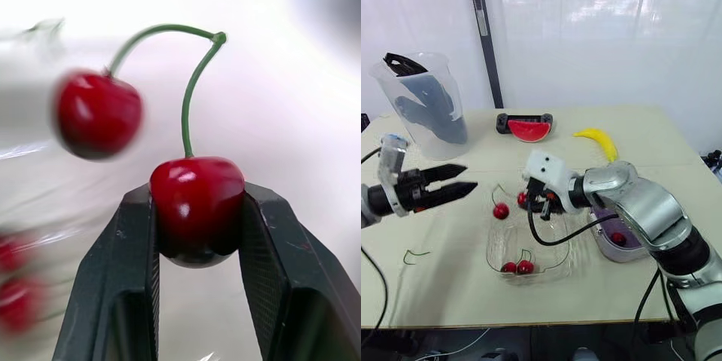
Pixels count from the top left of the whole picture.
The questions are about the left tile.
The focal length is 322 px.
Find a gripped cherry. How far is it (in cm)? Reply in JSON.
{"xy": [197, 206], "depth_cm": 7.9}
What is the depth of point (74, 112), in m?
0.10
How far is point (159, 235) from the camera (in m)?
0.08
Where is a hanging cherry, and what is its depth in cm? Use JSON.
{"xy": [98, 113], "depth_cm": 9.7}
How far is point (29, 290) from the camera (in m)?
0.20
